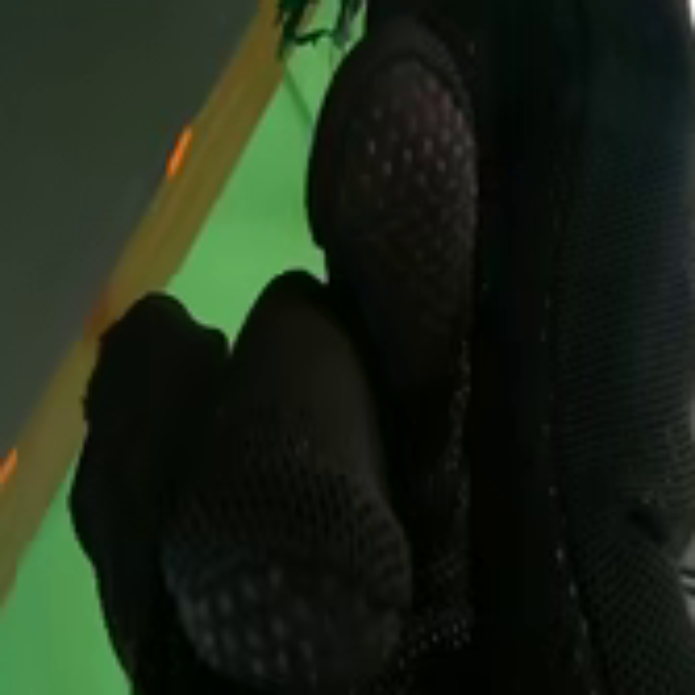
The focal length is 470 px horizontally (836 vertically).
Compared with point 43,268, point 147,181 is farther from the lens by 4.9 centimeters.
Compared with point 181,14, point 172,189 is farther from the lens by 8.6 centimeters.
Compared with point 135,101, point 93,276 is farther from the lens by 4.1 centimeters.
The estimated distance from point 93,276 to point 43,268 is 4.3 centimeters.
The 3D distance between point 147,181 and point 135,101 comes to 5.1 centimeters.
The segment joining point 176,60 and point 181,14 has a length of 1.8 centimeters.
The camera sees point 176,60 at a depth of 25.3 centimeters.
